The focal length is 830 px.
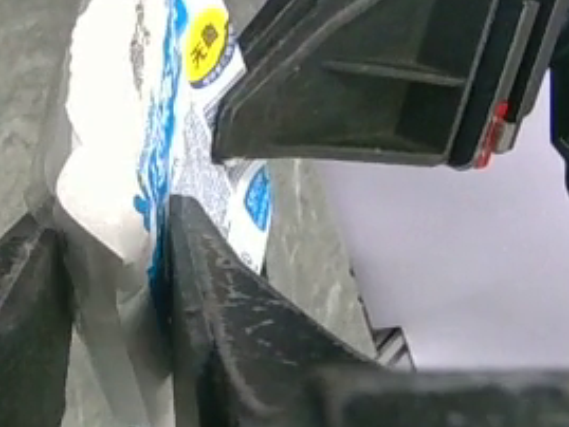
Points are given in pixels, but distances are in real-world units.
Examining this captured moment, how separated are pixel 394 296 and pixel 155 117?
799 millimetres

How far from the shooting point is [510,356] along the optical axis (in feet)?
2.909

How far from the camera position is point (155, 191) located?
5.49 inches

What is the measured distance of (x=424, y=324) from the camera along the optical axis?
919 millimetres

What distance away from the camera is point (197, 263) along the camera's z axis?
0.360 ft

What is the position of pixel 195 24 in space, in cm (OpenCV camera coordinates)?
(-1.8, -3.9, 16.7)

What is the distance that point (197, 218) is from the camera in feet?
0.435

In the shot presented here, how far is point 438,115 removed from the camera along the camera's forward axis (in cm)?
23.3

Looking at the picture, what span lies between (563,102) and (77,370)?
33.3 centimetres

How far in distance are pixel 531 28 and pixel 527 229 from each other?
2.075 ft

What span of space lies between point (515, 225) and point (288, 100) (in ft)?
2.250

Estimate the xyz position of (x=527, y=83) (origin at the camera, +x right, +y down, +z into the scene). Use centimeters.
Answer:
(6.6, -3.7, 23.8)

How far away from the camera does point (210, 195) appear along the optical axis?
18.2cm

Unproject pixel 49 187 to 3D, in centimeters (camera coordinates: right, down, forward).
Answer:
(-3.5, -0.4, 11.9)

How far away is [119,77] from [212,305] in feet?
0.166

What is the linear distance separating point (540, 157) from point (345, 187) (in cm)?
19.9

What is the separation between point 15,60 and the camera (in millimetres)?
519

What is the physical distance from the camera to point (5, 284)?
97 millimetres
